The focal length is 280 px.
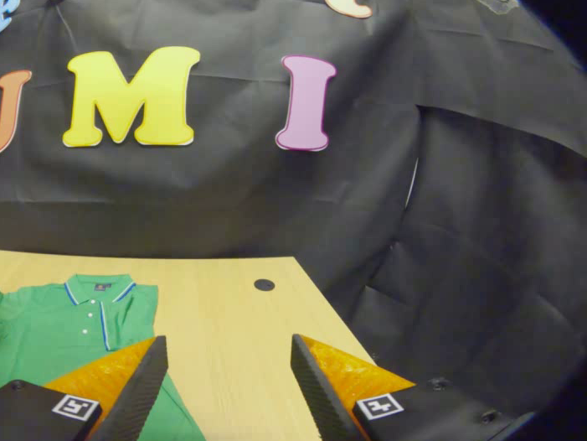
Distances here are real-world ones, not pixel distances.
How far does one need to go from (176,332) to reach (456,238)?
82.9 cm

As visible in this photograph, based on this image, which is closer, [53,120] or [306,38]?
[53,120]

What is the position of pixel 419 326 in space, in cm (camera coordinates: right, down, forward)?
(47.9, 41.4, 82.9)

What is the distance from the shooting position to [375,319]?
3.174 feet

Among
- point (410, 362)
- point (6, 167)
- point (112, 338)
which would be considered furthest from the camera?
point (410, 362)

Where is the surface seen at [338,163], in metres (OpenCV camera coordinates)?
(0.141, -0.192, 0.786)

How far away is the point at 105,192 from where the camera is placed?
0.566m

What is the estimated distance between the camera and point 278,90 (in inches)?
25.62

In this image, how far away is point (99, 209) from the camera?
0.573 metres

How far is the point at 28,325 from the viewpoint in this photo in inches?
11.18

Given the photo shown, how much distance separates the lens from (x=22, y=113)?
37.9cm

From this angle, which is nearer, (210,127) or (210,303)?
(210,303)

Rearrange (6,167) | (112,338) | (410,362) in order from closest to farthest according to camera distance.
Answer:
(112,338) → (6,167) → (410,362)

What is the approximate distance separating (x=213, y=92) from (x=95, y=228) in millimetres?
526

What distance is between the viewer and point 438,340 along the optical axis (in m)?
0.757

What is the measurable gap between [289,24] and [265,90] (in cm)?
27.8

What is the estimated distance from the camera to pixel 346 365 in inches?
4.36

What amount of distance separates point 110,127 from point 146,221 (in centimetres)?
30.5

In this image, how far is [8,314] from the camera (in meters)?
0.277

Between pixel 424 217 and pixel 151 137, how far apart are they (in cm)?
86.6

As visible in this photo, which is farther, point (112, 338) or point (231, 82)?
point (231, 82)

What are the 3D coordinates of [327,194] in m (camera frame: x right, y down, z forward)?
(0.106, -0.087, 0.811)

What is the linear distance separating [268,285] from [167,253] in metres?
0.307
